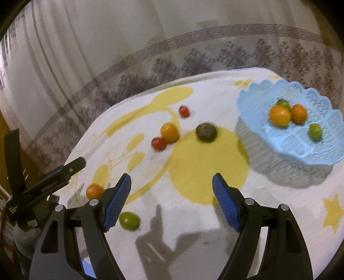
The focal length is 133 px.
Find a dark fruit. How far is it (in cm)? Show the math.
Location: (205, 131)
Opposite edges: (205, 121), (208, 143)
Span in the image = sqrt((208 - 205)^2 + (143 - 121)^2) = 22 px
Real span: about 3.8 cm
Distance from the camera = focal length * real span / span in the image = 133 * 3.8 / 22 = 23.0 cm
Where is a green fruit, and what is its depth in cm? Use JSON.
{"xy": [128, 220], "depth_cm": 15.5}
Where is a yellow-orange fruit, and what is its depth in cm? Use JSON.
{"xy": [169, 131], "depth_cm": 24.9}
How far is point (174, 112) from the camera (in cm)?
34.4
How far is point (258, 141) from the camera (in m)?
0.180
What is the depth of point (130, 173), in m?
0.251
